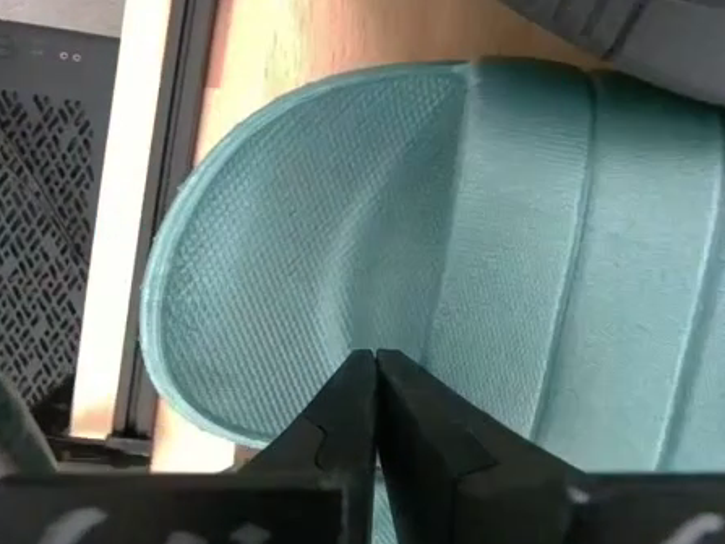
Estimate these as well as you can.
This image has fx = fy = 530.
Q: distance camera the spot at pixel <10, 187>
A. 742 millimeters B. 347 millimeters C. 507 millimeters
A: C
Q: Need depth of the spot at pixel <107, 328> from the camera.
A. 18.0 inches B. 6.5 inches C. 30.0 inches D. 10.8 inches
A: D
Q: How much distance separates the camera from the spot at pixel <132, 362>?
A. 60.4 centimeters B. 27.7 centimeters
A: B
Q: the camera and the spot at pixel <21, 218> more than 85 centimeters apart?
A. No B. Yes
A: A
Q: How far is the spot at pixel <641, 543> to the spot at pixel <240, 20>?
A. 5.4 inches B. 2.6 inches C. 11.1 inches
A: C
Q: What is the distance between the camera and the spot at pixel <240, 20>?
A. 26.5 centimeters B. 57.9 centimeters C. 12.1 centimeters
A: A
